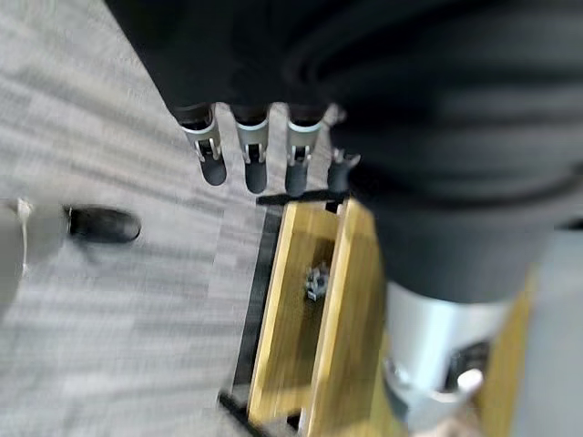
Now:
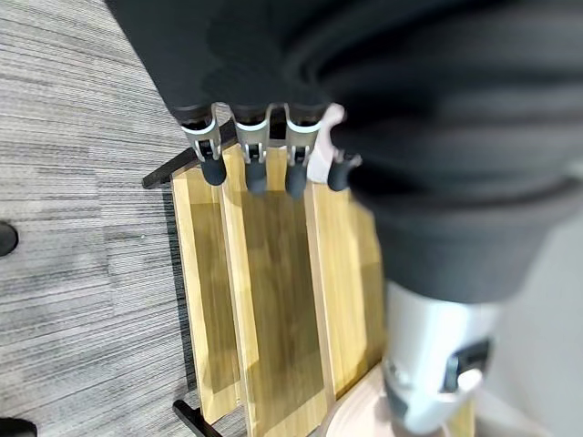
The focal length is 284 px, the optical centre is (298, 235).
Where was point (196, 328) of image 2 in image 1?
[265, 330]
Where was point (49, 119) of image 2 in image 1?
hidden
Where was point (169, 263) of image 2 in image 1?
[254, 269]
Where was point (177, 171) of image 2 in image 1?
[300, 203]
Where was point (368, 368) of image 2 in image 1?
hidden
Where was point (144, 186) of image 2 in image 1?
[258, 203]
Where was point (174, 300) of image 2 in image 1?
[247, 302]
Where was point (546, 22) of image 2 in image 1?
on the gripper
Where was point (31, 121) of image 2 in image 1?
hidden
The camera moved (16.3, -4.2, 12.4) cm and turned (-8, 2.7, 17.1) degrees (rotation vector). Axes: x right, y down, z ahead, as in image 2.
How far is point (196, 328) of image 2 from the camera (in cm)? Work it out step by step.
Match in image 1: (265, 330)
Lens distortion: small
With the camera's turn undone = (265, 330) rotated by (8, -2.7, -17.1) degrees = (276, 296)
Parallax in x = 276 - 196 = 80 px
Pixels from centre = 276 - 298 = -22 px
Depth = (focal length * move right - pixels from centre * move ahead) / parallax = (284 * 16.3 - (-22) * 12.4) / 80 = (4629.2 - (-272.8)) / 80 = 4902 / 80 = 61.3 cm
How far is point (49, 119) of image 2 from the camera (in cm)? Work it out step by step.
Match in image 1: hidden, so can't triangulate
Depth by eye ≈ 53.5 cm
